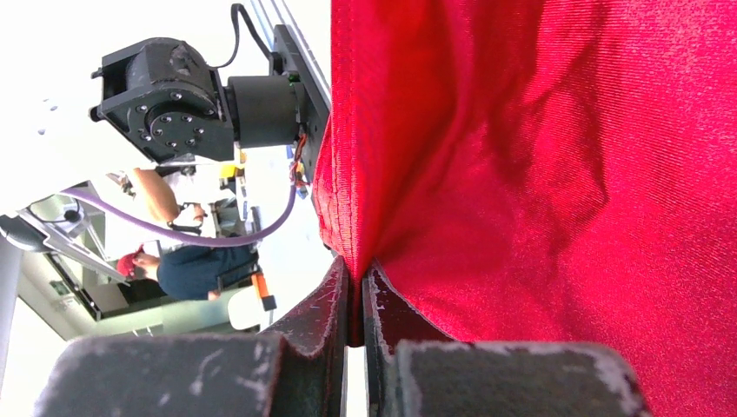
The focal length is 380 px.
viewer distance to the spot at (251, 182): 762 millimetres.
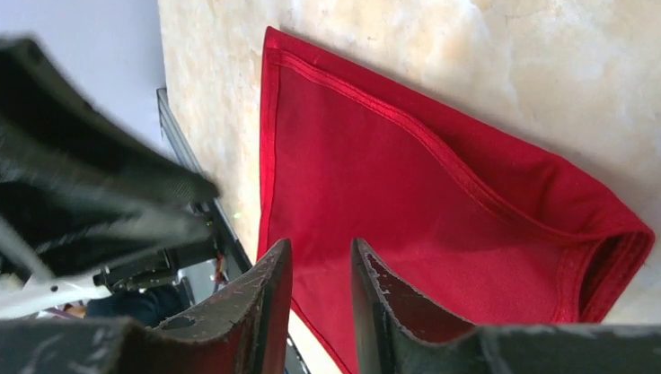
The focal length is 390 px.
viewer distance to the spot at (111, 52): 600 millimetres.
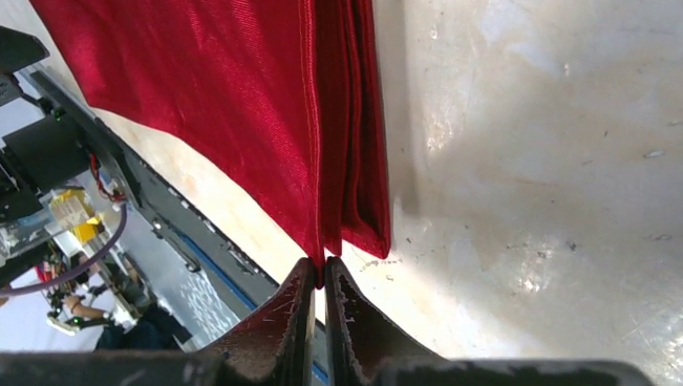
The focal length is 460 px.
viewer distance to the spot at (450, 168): 113 millimetres.
